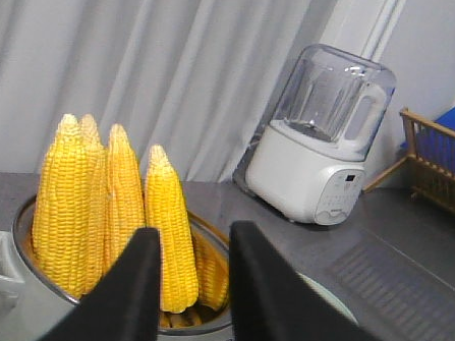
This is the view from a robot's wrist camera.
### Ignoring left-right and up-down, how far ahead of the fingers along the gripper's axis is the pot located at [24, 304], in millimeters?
222 mm.

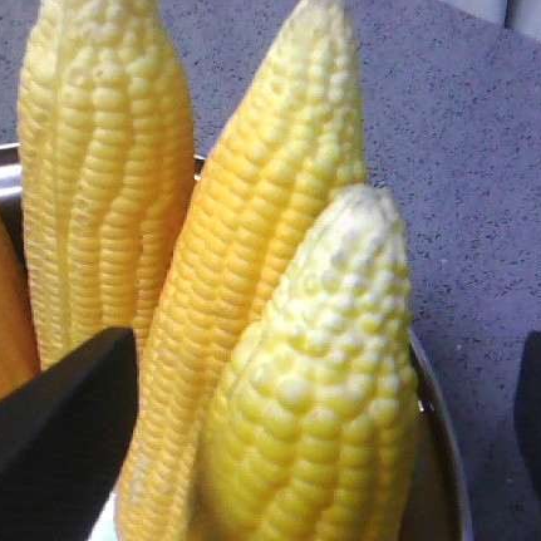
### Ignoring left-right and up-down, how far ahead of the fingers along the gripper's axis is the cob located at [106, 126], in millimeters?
46 mm.

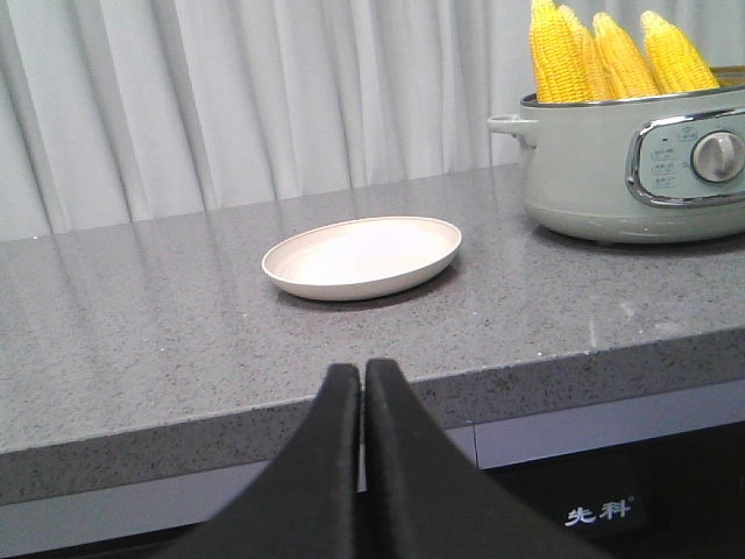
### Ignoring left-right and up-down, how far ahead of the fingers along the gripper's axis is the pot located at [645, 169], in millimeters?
366 mm.

